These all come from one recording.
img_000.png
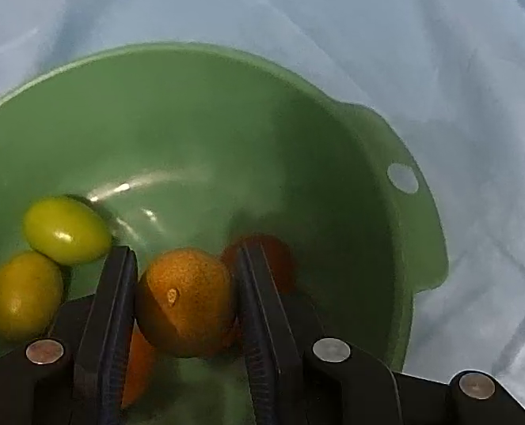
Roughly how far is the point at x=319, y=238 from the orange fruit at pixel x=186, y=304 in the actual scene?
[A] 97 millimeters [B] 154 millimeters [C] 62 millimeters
[A] 97 millimeters
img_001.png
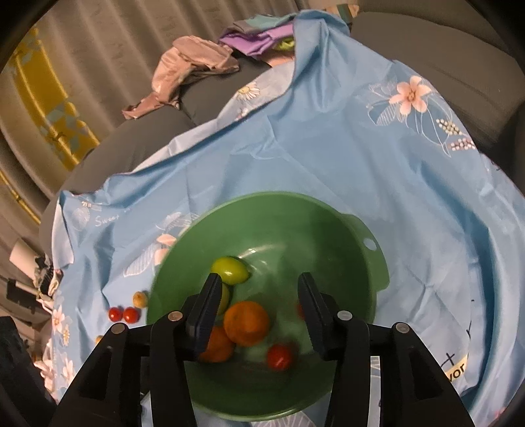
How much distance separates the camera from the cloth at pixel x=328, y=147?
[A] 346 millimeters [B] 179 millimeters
[A] 346 millimeters
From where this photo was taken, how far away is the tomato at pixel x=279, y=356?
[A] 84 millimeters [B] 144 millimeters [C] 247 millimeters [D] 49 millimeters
[B] 144 millimeters
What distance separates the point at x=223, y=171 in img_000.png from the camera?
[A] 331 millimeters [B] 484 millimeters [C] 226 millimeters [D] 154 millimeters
[C] 226 millimeters
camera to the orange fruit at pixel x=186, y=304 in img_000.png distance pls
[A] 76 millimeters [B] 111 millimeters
[B] 111 millimeters
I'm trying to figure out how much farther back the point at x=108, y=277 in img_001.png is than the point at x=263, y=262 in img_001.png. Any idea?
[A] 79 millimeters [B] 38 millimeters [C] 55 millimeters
[A] 79 millimeters
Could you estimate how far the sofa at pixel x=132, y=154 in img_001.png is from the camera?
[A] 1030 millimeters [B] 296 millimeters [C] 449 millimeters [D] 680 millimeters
[C] 449 millimeters
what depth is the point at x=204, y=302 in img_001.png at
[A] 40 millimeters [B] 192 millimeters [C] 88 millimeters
[C] 88 millimeters
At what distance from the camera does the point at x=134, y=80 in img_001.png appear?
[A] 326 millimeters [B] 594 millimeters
[B] 594 millimeters
